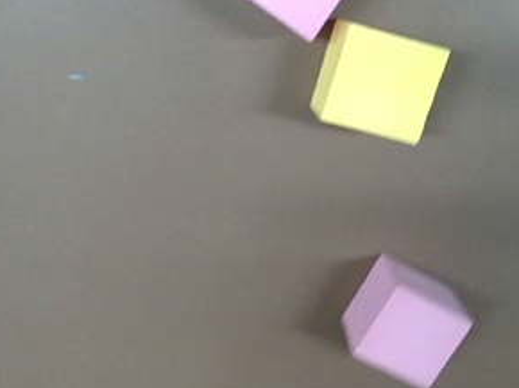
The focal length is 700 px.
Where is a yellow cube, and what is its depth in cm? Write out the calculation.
Location: (378, 77)
Opposite edges: (365, 131), (392, 35)
Size in the image = √((392 − 365)² + (131 − 35)²) = 100 px
Actual size ≈ 6.0 cm
Distance from the camera = focal length × actual size ÷ size in the image = 700 × 6.0 ÷ 100 = 42.0 cm
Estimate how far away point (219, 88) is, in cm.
48.2
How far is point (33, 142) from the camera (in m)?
0.49
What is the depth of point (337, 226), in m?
0.52
